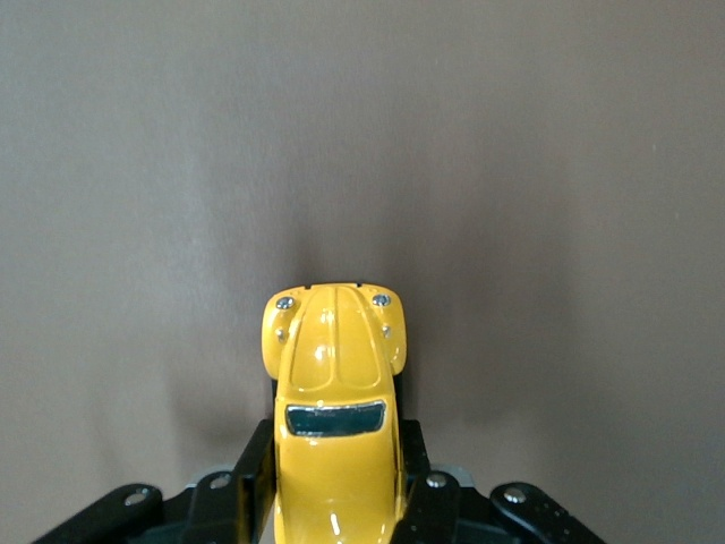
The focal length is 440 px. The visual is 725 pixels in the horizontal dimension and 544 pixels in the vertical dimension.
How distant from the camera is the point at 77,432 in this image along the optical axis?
0.156 meters

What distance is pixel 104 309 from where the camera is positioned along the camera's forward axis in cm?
15.0

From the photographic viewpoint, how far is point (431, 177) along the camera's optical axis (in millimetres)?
151

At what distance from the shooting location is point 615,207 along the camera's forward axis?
0.158 meters

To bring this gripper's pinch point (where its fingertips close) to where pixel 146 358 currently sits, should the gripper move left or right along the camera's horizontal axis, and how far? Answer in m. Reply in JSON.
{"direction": "left", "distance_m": 0.067}

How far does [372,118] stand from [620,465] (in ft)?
0.539

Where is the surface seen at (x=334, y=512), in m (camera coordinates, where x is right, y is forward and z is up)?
(-0.009, 0.125, -0.068)

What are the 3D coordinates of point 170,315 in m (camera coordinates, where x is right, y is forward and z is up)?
(-0.068, 0.152, -0.013)

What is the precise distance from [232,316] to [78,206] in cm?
6.2

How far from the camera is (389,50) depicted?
0.144 metres

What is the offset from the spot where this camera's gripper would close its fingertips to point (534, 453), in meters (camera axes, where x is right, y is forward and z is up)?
(0.076, 0.006, -0.007)

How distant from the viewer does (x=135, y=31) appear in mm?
138

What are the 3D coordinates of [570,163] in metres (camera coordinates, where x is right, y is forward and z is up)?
(0.072, 0.154, 0.040)

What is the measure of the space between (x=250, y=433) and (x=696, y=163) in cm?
18.9

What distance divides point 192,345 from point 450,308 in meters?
0.093

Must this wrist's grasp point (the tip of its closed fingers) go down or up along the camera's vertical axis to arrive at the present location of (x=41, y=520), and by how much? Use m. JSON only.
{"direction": "down", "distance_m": 0.027}

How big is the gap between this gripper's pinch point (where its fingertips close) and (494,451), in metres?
0.060

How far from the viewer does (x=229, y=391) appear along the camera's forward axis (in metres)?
0.158

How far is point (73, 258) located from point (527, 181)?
0.518ft

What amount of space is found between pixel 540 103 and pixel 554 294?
0.067 meters

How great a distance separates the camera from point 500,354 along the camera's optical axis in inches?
6.42

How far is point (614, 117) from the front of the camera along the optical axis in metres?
0.153
